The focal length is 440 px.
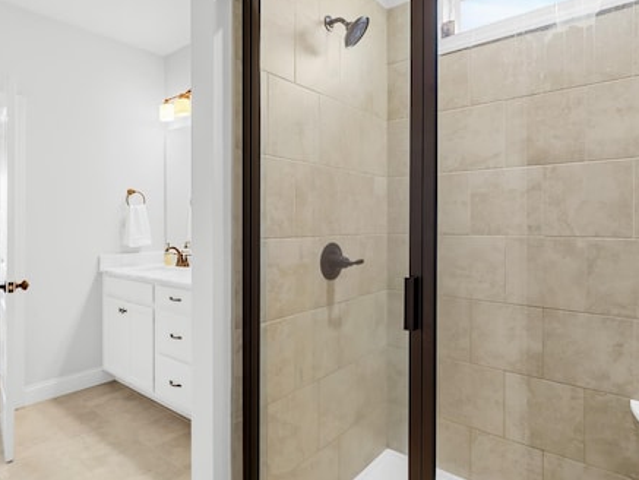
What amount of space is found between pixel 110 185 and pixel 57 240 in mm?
550

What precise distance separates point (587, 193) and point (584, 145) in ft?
0.53

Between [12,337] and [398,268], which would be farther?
[12,337]

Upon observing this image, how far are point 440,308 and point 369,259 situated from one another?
23 cm

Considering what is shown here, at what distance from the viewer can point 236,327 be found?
141 cm

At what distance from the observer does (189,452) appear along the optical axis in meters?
2.34

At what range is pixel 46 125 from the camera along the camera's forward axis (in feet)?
9.67

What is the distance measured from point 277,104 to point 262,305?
632 millimetres

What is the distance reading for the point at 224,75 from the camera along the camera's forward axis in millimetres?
1359

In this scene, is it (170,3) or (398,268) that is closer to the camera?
(398,268)

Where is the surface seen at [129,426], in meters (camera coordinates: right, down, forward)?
(-1.12, 1.10, 2.62)

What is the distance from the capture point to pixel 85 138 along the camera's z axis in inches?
124

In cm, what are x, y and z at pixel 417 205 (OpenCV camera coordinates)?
(25, -9, 109)

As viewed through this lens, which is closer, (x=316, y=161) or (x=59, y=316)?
(x=316, y=161)

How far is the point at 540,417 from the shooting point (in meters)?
1.56

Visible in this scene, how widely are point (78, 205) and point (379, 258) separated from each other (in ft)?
8.95

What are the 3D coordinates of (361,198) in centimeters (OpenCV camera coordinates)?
(12, -12, 122)

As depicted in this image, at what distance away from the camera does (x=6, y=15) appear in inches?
109

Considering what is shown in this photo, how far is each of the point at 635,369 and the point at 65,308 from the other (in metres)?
3.28

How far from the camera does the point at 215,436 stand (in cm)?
138

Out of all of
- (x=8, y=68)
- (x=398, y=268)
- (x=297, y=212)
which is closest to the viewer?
(x=398, y=268)

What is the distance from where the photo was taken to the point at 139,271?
311cm

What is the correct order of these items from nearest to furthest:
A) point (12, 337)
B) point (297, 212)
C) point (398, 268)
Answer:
point (398, 268) < point (297, 212) < point (12, 337)
